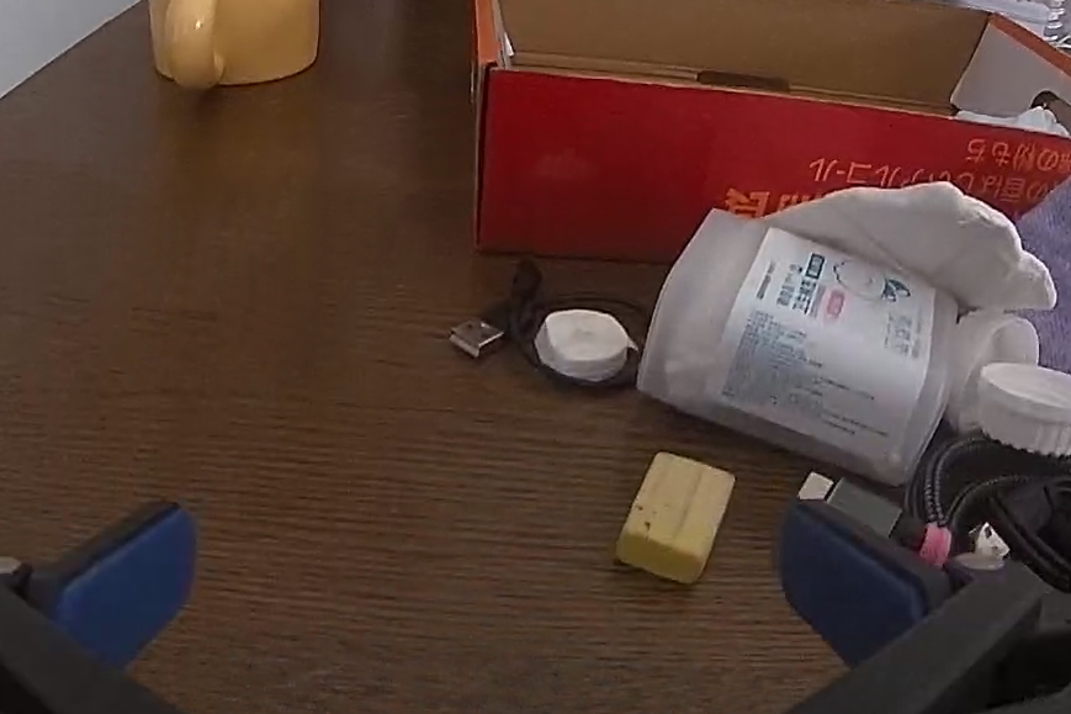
If a depth image from this camera shows near things brighter, would the yellow mug at (233,19) appear darker than the small yellow block at (677,517)?

Yes.

If the yellow mug at (233,19) were shoved to the right across the picture, would it head toward the edge or the middle?

The middle.

Trimming a strip off just one side edge, which side, left or right, would you crop to cut out the white wipes pack at (804,342) but keep the yellow mug at (233,19)?

Right.

Sharing only one half of the picture, left or right, which half would mostly show the red cardboard box at (742,151)?

Right.

If one sentence says the red cardboard box at (742,151) is not left of centre and another says the red cardboard box at (742,151) is not right of centre, which sentence is correct, the second or the first?

The first.

Would the yellow mug at (233,19) need a longer hook than the small yellow block at (677,517) to pull it in to the camera?

Yes.

